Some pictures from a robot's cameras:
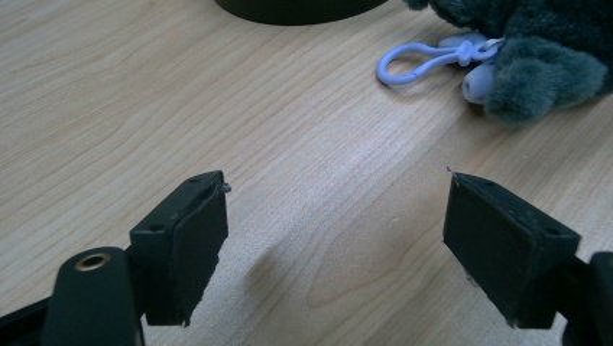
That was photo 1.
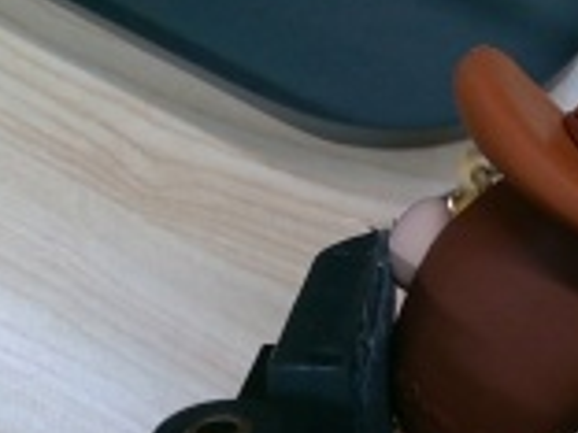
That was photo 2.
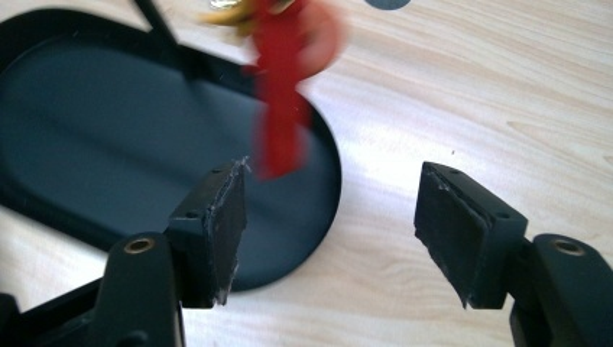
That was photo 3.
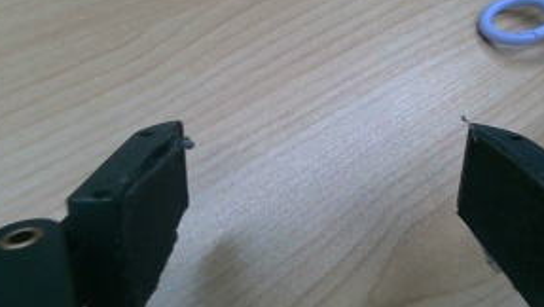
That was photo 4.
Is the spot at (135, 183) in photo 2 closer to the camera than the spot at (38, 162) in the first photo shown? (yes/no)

no

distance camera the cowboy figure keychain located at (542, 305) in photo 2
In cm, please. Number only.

8.1

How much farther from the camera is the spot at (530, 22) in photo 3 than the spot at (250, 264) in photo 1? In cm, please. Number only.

15.0

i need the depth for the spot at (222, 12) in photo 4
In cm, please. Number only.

16.7

